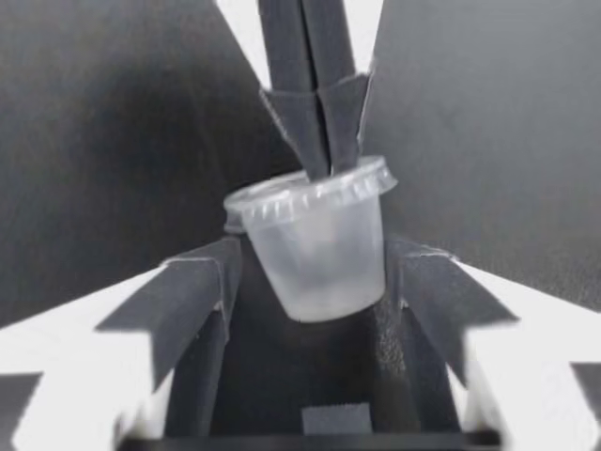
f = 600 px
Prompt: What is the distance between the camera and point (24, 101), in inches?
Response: 7.2 inches

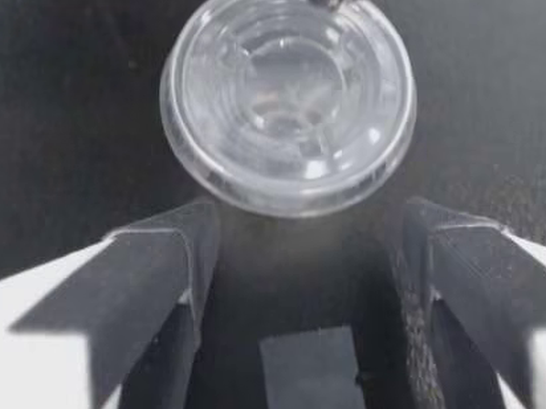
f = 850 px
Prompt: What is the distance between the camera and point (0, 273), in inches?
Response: 6.6 inches

